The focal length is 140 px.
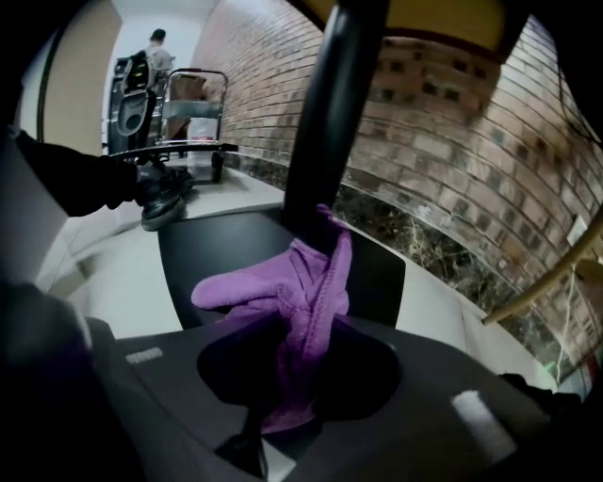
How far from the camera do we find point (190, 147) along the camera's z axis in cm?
37.0

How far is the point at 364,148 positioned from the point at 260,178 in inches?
22.98

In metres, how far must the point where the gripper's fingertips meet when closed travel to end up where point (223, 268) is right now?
0.116

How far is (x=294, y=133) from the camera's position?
54.4cm

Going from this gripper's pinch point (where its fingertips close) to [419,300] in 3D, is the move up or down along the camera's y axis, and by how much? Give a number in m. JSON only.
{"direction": "down", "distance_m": 0.072}

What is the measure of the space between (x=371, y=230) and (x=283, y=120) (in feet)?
2.126

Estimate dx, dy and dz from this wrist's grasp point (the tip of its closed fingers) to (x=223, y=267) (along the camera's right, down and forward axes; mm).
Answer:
(-97, -20, 63)

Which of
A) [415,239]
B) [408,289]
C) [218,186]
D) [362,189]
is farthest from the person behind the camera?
[218,186]

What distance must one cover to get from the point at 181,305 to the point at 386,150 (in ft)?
1.873

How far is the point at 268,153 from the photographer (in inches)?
26.99

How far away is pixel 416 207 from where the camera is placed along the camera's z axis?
13.61 inches

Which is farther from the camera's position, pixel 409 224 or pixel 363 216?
pixel 363 216

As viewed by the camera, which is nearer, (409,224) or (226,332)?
(226,332)

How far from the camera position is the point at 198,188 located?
492 mm

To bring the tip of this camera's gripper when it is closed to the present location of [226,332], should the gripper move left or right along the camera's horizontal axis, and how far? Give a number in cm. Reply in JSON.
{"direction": "left", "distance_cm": 2.7}

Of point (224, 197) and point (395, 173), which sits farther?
point (224, 197)

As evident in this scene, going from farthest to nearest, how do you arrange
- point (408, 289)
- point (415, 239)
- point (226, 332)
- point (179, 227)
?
point (415, 239)
point (408, 289)
point (179, 227)
point (226, 332)

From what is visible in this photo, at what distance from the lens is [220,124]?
3.059ft

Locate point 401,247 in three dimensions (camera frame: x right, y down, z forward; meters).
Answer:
(0.307, 0.015, 0.389)

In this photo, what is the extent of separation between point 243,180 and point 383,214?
71.5cm

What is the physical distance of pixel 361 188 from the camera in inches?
17.40

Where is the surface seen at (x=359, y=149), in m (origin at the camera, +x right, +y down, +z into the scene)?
(0.187, -0.310, 0.404)

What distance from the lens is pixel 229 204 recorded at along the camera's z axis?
409 mm

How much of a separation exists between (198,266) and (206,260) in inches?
0.60

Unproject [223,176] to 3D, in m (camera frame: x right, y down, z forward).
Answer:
(-0.473, -0.393, 0.736)

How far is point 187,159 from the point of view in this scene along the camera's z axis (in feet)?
3.302

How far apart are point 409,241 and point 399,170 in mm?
214
